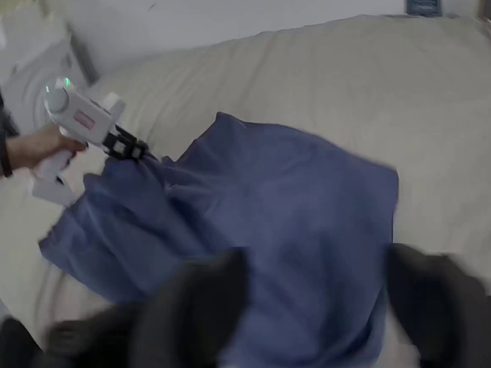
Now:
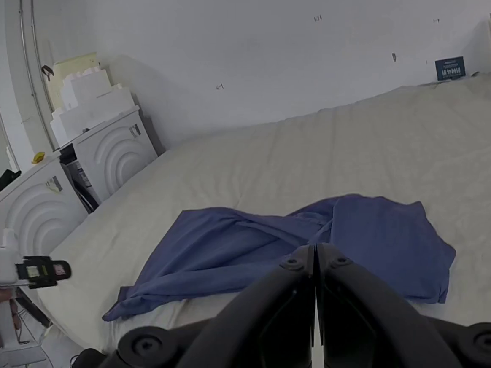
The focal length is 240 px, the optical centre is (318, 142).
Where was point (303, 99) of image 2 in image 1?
[244, 19]
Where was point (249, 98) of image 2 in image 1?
[183, 18]
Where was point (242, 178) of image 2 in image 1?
[145, 116]
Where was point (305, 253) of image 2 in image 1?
on the gripper
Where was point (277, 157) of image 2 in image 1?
[189, 88]
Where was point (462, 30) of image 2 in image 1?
out of view
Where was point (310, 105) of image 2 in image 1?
[251, 26]
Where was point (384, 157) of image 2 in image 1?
[312, 97]
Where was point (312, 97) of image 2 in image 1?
[254, 18]
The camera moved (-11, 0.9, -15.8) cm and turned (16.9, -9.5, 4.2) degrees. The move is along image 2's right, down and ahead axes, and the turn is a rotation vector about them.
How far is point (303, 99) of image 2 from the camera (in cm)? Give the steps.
Same point in image 1: (244, 19)
Lens distortion: too large to triangulate
Estimated depth ≈ 129.5 cm
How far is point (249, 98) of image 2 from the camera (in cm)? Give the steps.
Same point in image 1: (183, 18)
Lens distortion: too large to triangulate
Estimated depth ≈ 131.5 cm
